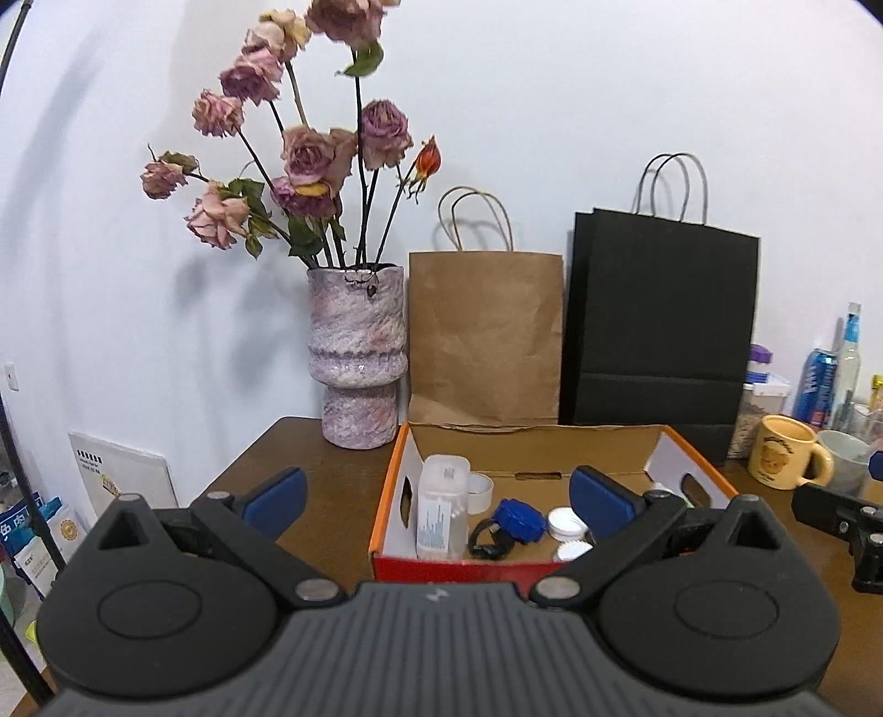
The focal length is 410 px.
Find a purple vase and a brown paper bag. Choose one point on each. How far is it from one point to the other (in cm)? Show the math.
Purple vase: pixel (357, 307), depth ≈ 47.6 cm
Brown paper bag: pixel (485, 320), depth ≈ 52.6 cm
Offset in the image plane ≈ 15.7 cm
Depth offset = 52.6 - 47.6 = 5.0 cm
Total distance = √(offset in the image plane² + depth offset²) = √(15.7² + 5.0²) = 16.5 cm
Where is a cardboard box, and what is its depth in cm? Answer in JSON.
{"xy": [528, 464], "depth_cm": 48.2}
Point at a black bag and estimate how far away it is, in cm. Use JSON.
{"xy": [663, 294], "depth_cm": 44.5}
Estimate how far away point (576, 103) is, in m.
0.481
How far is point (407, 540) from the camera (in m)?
0.331
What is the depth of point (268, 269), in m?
0.604
